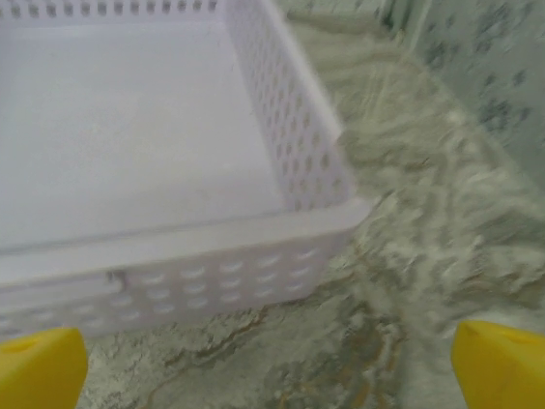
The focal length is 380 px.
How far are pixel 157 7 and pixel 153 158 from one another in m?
0.195

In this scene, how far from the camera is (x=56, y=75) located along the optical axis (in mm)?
303

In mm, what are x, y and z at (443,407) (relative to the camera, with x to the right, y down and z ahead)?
(75, 89, 167)

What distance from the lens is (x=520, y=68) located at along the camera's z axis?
33.4cm

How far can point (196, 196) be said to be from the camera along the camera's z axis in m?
0.232

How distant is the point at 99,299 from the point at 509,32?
0.393 m

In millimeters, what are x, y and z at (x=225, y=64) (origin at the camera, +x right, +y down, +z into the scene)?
(-42, -125, 333)

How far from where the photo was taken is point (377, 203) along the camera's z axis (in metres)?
0.243

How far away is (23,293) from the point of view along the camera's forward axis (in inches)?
4.63

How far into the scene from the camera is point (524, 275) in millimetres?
215

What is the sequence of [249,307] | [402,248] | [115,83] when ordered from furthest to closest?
1. [115,83]
2. [402,248]
3. [249,307]

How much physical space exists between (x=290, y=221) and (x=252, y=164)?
0.444 feet

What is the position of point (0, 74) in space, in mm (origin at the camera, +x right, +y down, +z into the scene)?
(-221, -105, 298)

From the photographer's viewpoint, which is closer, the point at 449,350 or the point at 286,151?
the point at 449,350

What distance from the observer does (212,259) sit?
129 mm

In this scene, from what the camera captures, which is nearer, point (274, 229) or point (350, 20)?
point (274, 229)

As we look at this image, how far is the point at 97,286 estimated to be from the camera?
0.408ft

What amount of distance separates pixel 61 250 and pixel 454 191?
0.236 m

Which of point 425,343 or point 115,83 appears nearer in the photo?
point 425,343

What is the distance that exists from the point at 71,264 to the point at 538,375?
11.4 cm

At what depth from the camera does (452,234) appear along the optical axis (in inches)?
9.07

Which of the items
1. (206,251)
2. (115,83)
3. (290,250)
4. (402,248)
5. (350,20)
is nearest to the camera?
(206,251)

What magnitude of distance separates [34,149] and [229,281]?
183 mm
